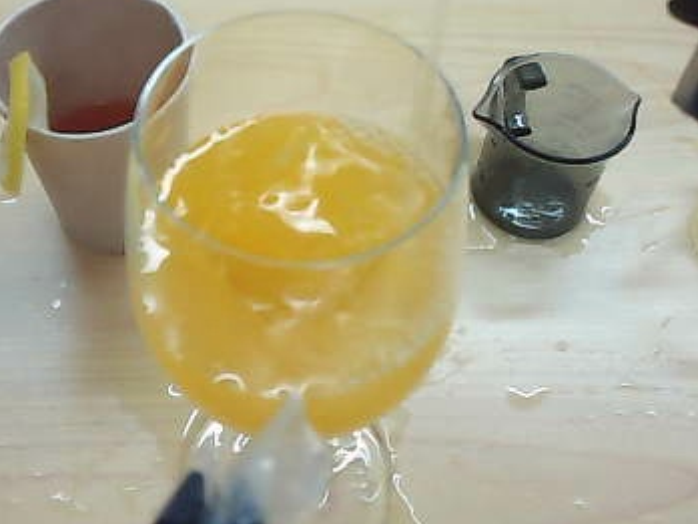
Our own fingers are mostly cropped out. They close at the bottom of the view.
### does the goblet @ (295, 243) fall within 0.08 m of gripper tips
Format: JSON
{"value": false}

